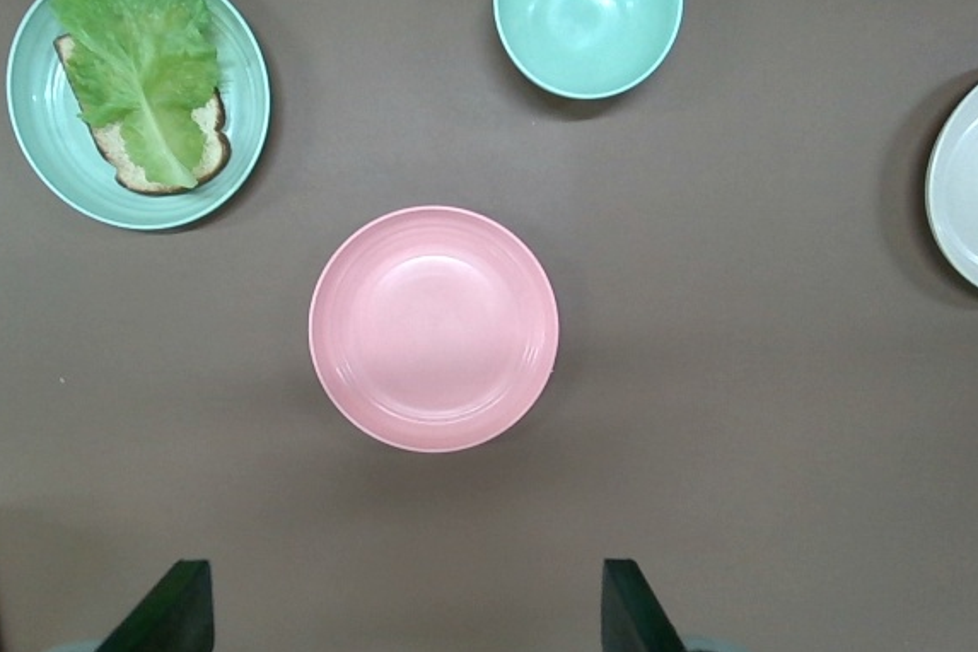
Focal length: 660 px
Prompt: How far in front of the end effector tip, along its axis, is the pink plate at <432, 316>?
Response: around 38.6 centimeters

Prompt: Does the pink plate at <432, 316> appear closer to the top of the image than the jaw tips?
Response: yes

